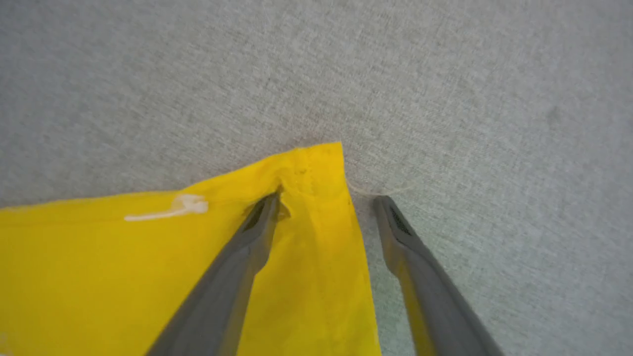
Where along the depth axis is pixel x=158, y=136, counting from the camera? 0.093 metres or so.
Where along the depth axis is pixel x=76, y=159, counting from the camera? 0.090 metres or so.
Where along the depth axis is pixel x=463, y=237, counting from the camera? 0.105 metres or so.
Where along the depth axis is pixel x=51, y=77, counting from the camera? 0.090 metres or so.
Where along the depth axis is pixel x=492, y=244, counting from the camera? 0.106 metres or so.
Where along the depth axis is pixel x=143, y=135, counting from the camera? 0.093 metres or so.
